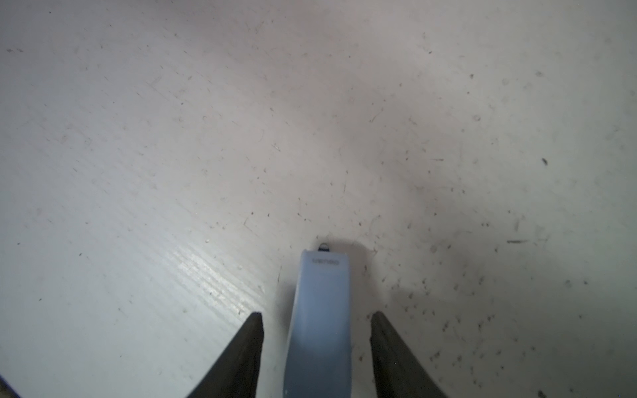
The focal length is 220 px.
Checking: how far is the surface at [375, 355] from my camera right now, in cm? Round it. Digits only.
9
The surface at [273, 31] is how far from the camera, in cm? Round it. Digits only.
13
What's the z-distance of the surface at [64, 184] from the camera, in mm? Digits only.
120
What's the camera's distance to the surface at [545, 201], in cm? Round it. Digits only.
12
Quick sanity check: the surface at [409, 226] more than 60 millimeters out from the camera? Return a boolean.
True
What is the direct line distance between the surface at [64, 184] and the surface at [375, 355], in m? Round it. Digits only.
0.18
